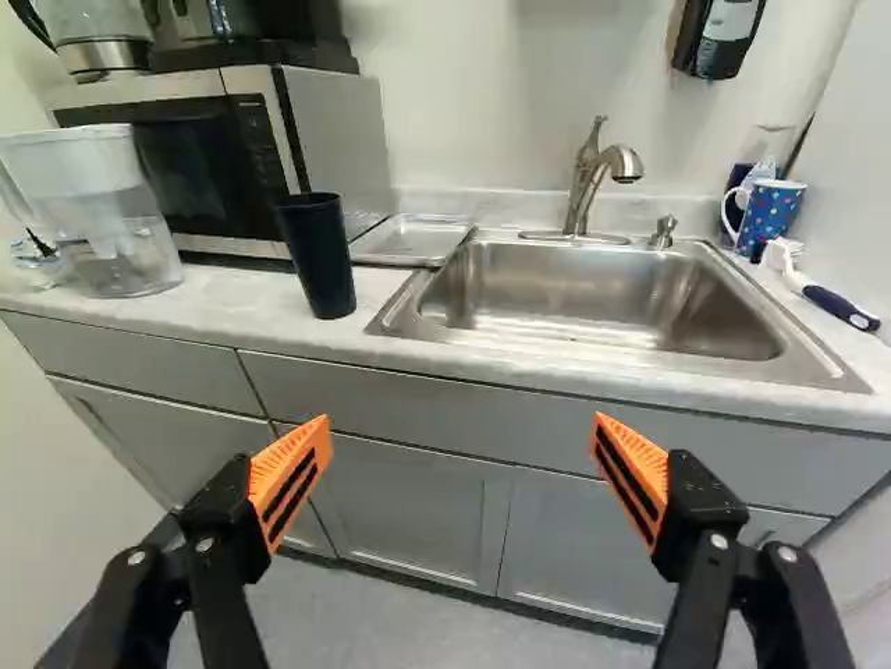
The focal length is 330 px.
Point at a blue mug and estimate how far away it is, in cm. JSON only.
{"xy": [769, 211], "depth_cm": 64.0}
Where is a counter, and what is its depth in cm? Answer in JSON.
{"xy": [209, 311], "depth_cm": 54.1}
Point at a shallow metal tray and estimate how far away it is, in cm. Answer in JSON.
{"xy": [409, 240], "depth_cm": 80.9}
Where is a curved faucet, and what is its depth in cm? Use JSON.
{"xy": [590, 183], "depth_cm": 68.5}
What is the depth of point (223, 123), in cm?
51.3
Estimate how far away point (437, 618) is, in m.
0.911
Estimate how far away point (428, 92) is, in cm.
79.2
